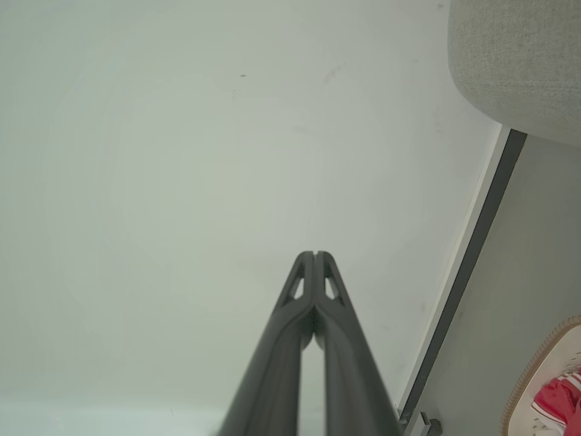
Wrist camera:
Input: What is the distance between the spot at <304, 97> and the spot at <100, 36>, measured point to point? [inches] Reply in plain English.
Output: My estimate is 14.2 inches.
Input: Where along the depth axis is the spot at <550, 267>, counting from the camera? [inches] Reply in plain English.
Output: Maybe 19.9 inches.
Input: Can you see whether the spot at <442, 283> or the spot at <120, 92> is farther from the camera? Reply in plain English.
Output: The spot at <442, 283> is further.
